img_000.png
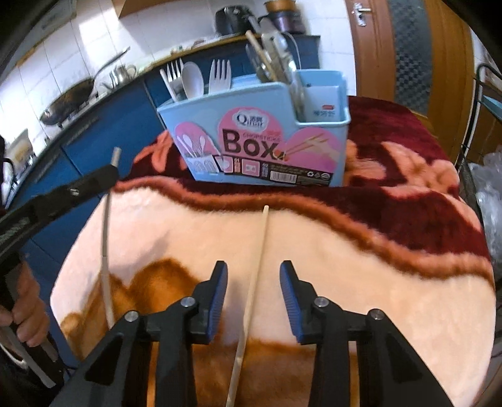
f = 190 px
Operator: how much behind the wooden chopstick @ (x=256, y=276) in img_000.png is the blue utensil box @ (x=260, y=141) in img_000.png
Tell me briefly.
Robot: 2.1 cm.
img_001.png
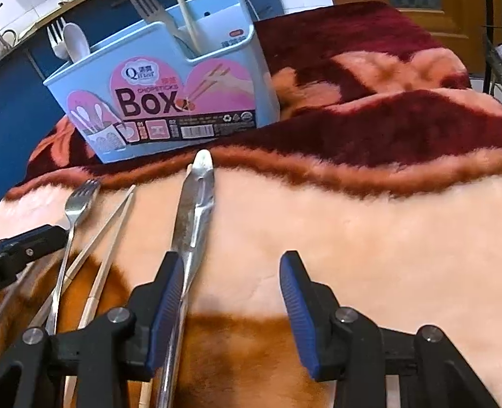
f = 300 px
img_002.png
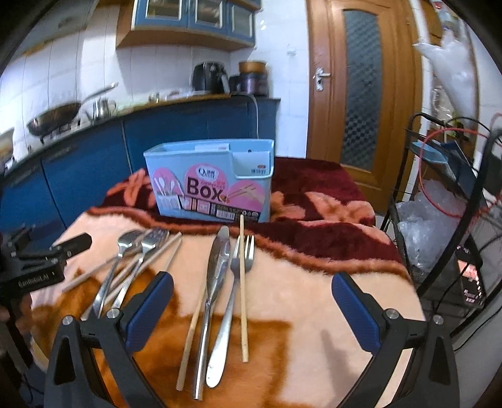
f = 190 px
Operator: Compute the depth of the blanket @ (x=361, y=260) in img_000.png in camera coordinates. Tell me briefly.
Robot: 12.5 cm, roughly.
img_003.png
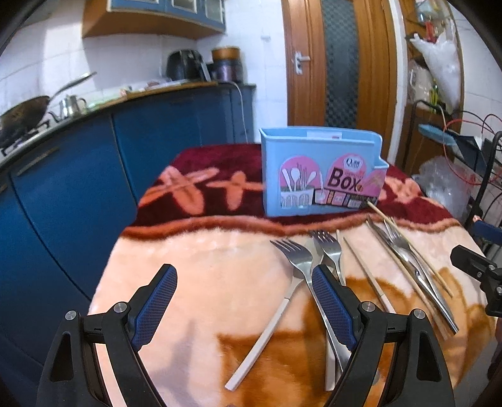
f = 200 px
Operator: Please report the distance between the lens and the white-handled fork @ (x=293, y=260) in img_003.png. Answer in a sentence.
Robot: The depth is 17.1 cm.
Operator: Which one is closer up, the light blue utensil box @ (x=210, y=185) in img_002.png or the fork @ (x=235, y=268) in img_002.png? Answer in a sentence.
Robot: The fork is nearer.
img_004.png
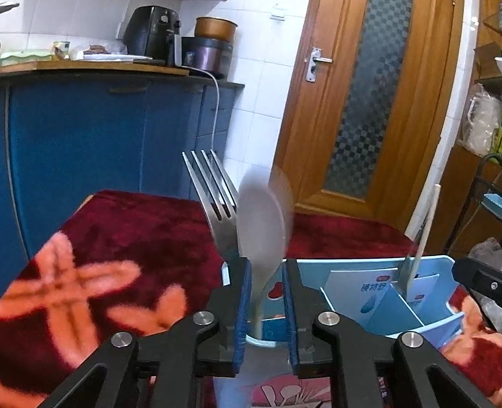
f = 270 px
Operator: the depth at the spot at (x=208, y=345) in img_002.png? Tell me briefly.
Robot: Roughly 13.0 cm.
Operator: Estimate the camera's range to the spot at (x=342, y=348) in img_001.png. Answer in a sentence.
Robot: It's about 7.3 cm away.
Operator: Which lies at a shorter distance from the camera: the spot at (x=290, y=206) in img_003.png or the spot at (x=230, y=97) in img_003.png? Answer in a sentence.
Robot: The spot at (x=290, y=206) in img_003.png is the nearer one.
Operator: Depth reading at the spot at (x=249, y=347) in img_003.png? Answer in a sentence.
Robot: The spot at (x=249, y=347) in img_003.png sits about 12.1 cm away.
